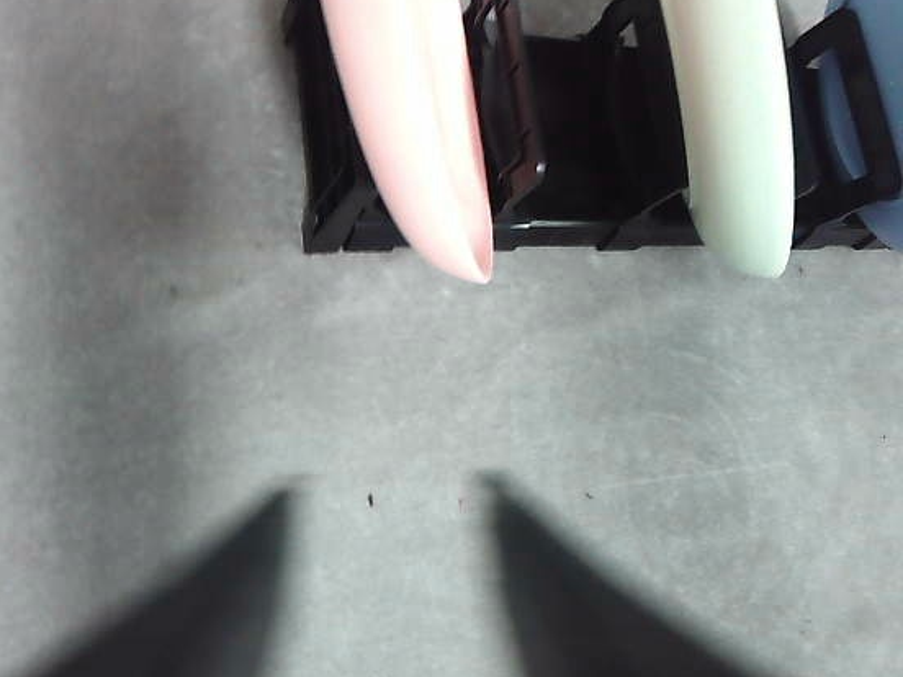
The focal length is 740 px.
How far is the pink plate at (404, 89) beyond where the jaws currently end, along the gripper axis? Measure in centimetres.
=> 13.3 cm
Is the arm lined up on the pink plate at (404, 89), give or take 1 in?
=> no
